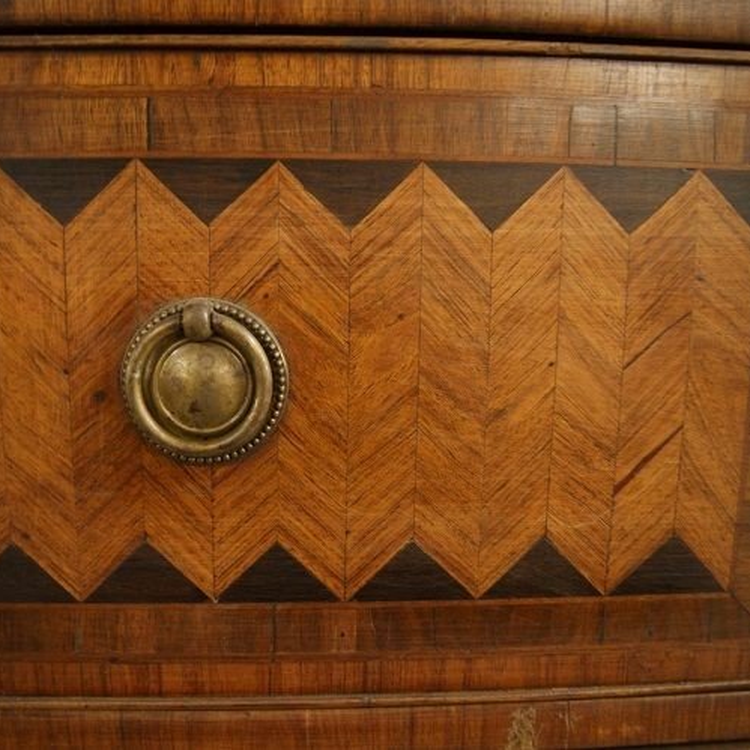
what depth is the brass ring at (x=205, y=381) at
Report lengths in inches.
Roughly 9.0 inches from the viewpoint.
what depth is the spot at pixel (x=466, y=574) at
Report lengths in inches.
Roughly 9.9 inches from the viewpoint.
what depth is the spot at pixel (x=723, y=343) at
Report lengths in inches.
Roughly 9.6 inches from the viewpoint.
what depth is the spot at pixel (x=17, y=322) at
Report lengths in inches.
Roughly 9.3 inches from the viewpoint.
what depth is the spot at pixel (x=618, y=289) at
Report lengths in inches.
Roughly 9.5 inches from the viewpoint.
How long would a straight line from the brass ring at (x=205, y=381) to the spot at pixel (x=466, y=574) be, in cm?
I get 10.5 centimeters.
